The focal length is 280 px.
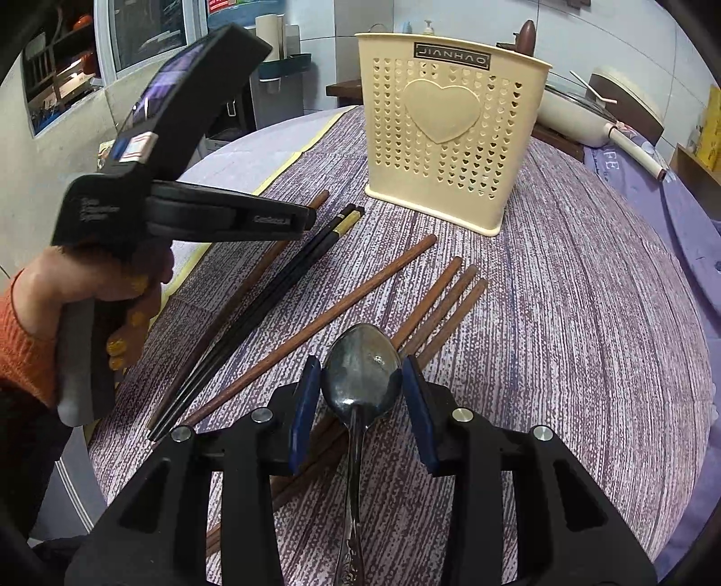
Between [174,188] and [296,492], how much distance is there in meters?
0.14

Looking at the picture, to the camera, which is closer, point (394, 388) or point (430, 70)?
point (394, 388)

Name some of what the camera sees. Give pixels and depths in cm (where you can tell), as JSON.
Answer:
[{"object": "metal spoon", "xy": [363, 374], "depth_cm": 11.3}, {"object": "lid", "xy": [600, 108]}]

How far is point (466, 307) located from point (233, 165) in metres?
0.34

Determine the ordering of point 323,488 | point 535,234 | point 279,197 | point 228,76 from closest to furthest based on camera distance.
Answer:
point 228,76 → point 323,488 → point 535,234 → point 279,197

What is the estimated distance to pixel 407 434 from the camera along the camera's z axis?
12.6 cm

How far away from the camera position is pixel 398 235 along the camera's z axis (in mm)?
220

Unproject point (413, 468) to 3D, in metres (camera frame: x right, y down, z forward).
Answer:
(0.026, 0.087, 0.114)

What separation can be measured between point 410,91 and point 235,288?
0.19 metres

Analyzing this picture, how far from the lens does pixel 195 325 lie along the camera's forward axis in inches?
6.59

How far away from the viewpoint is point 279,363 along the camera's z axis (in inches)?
5.97

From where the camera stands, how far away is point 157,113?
66 millimetres

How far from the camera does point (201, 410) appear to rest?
0.421 feet

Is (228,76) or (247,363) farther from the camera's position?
(247,363)

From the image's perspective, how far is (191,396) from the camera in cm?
13.5

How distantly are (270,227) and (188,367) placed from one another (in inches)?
4.26

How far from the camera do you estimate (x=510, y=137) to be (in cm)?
15.1

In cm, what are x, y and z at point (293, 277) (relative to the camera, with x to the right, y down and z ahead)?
(-4.7, -0.9, 19.1)
